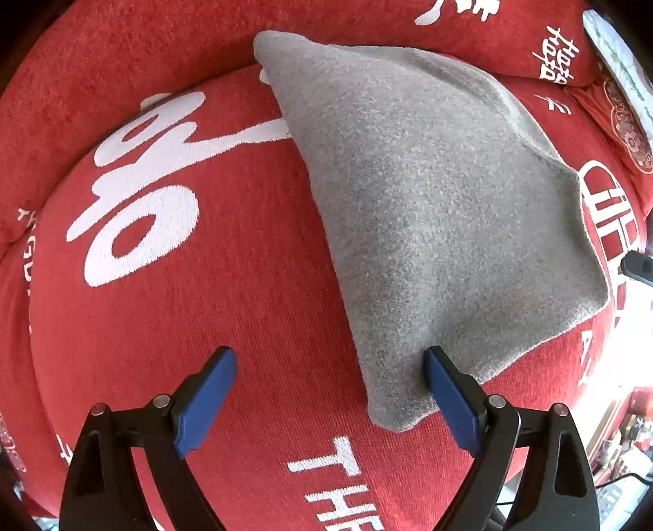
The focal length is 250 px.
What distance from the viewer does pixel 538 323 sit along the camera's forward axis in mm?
122

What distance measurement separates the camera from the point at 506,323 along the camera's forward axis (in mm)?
125

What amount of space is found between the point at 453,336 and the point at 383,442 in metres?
0.072

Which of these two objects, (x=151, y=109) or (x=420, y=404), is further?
(x=151, y=109)

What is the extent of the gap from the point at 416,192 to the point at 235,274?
0.347 feet

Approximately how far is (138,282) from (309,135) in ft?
0.462

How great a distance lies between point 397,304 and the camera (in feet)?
0.375

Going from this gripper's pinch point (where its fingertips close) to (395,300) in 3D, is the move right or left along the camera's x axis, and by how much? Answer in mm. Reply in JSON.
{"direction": "right", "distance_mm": 32}

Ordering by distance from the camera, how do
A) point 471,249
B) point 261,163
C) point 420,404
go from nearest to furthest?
point 420,404 → point 471,249 → point 261,163

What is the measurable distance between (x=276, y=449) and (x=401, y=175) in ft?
0.533

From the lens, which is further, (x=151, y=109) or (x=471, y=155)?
(x=151, y=109)

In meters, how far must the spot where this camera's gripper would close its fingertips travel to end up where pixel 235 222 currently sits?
0.087

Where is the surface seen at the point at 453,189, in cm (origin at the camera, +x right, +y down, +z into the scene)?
(7.3, -5.1, 12.6)

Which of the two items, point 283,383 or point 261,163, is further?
point 261,163

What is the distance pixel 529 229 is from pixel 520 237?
13 mm

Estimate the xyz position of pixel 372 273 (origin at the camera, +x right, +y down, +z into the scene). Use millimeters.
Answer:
(21, -2, 117)

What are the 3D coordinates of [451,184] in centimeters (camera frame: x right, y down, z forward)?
(7.2, -5.5, 12.6)

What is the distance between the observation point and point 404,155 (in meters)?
0.120

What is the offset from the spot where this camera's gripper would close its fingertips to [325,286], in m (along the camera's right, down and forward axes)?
(-0.001, -0.031, 0.004)

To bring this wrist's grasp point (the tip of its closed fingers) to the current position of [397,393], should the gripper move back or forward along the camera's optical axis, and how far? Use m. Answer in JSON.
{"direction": "back", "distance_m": 0.024}

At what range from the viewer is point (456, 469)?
116mm

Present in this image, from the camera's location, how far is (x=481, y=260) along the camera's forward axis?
0.128 m

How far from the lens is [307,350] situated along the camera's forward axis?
12.7 cm

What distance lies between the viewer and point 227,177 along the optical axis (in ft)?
0.483

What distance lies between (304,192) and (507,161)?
0.493 feet

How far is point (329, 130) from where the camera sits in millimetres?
118

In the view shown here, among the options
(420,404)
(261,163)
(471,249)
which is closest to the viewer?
(420,404)
